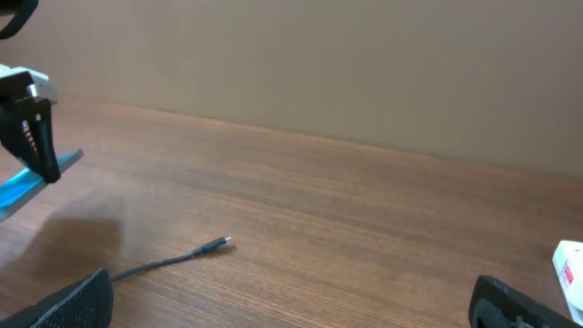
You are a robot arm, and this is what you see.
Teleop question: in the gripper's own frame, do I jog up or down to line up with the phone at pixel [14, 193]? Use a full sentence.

In the gripper frame, pointing straight at the phone at pixel [14, 193] requires the gripper to move down.

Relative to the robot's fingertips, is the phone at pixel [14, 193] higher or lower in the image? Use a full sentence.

In the image, the phone at pixel [14, 193] appears higher than the robot's fingertips.

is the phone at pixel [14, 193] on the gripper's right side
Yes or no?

No

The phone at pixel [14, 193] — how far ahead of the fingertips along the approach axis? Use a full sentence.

Ignoring sideways offset, the phone at pixel [14, 193] is ahead of the fingertips along the tool axis by 8.2 in.

